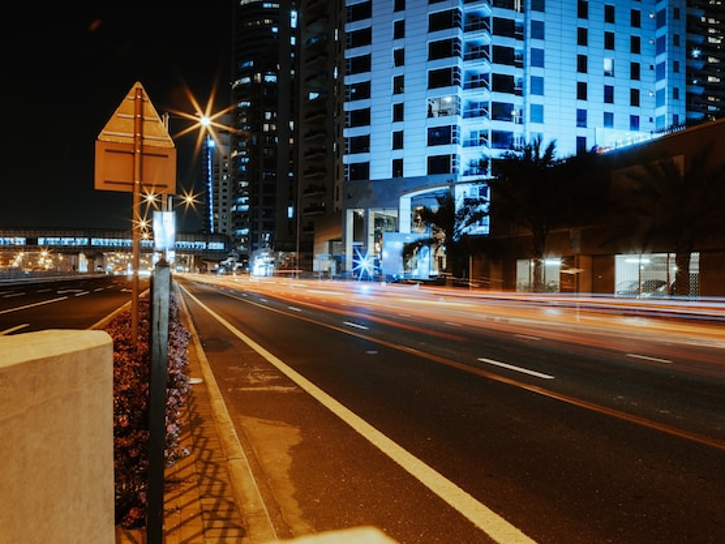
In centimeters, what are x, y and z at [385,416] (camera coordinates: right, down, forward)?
(29, 182, 782)

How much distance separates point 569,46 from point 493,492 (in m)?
70.2

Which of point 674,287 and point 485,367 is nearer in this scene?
point 485,367

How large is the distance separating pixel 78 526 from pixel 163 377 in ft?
2.53

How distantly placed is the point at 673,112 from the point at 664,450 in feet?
254

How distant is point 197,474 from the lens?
516cm

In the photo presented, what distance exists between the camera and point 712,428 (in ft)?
23.6

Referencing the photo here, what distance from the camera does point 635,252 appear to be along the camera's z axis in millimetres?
31833

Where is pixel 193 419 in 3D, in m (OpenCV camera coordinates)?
(-1.90, 1.66, 7.06)

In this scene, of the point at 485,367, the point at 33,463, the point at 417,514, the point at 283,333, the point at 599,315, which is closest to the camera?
the point at 33,463

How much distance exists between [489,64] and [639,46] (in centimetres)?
1990

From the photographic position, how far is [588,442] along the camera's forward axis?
6600mm

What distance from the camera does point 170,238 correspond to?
1674cm

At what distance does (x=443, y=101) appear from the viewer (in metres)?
64.3

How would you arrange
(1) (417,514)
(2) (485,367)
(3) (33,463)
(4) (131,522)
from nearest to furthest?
(3) (33,463), (4) (131,522), (1) (417,514), (2) (485,367)

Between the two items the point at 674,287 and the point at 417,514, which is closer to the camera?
the point at 417,514

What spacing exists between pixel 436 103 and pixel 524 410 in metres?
60.2

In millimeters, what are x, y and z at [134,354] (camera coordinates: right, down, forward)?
(-2237, 808, 6172)

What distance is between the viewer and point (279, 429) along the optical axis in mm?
7273

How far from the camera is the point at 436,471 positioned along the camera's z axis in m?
5.70

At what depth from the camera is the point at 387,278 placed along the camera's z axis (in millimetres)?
57840

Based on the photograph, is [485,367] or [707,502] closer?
[707,502]

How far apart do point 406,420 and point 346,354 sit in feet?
19.6
